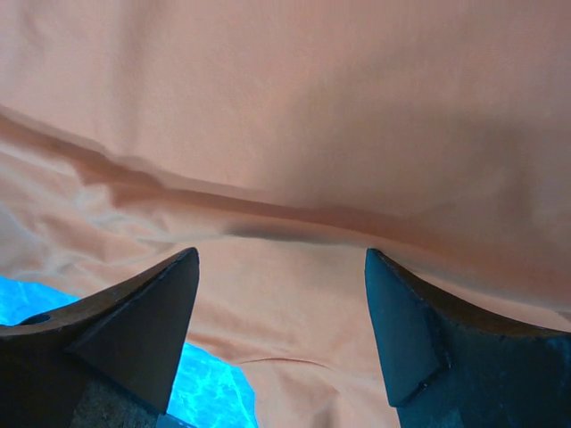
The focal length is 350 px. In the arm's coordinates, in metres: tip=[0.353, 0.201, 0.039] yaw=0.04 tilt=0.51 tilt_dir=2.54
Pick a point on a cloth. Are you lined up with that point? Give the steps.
Cloth: at (278, 137)
Going straight down, the gripper lands at: (299, 230)
Error right in the picture ~ -0.010 m
Error up in the picture ~ 0.043 m
Picture right, in the arm's axes = (cos(yaw), sin(yaw)) = (cos(0.04), sin(0.04)) = (0.999, 0.040)
Picture up, in the arm's axes = (-sin(yaw), cos(yaw)) = (-0.040, 0.999)
Move = error right * picture right + error up * picture up = -0.010 * (0.999, 0.040) + 0.043 * (-0.040, 0.999) = (-0.012, 0.043) m
Target = tip + move = (0.353, 0.201) + (-0.012, 0.043) = (0.341, 0.244) m
Length of the move = sqrt((-0.012)**2 + 0.043**2) = 0.045 m
Lined up (within 0.02 m)? 0.045 >= 0.02, so no
